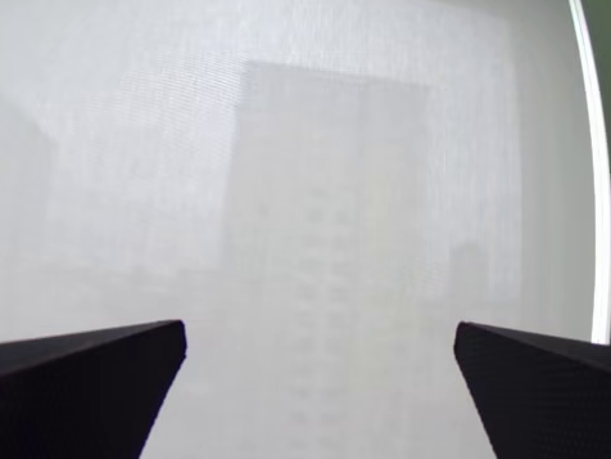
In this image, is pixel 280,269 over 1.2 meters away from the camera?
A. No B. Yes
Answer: A
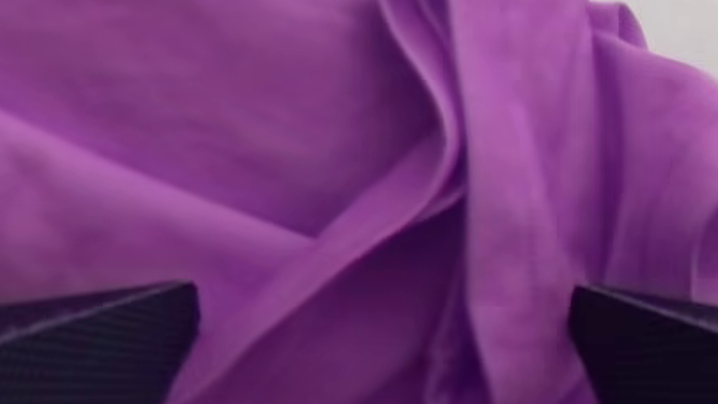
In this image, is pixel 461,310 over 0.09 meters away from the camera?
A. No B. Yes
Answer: B
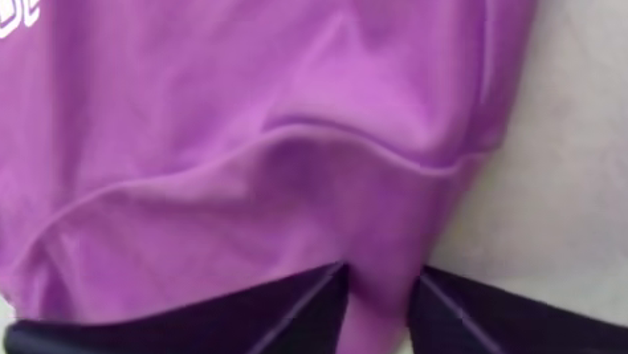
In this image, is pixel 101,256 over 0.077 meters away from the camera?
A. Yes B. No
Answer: A
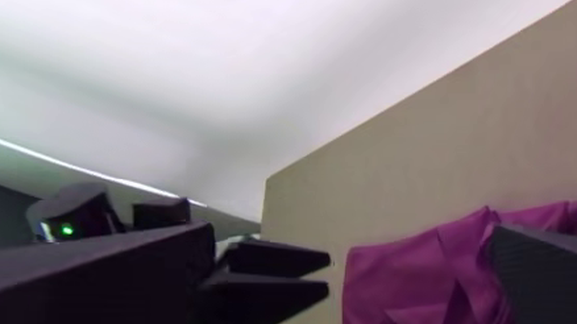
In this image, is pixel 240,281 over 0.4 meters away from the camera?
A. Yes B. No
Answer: B
